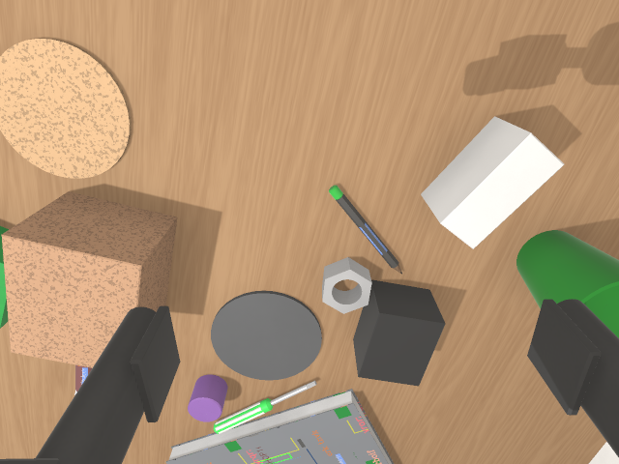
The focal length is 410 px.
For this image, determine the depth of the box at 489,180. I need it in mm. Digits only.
256

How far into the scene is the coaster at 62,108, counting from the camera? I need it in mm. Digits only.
289

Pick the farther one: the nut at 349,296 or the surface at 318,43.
nut at 349,296

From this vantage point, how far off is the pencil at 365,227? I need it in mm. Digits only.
324

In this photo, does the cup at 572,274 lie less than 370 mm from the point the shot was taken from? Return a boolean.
True

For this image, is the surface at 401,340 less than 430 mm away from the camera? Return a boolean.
True

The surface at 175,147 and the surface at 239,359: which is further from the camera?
surface at 239,359

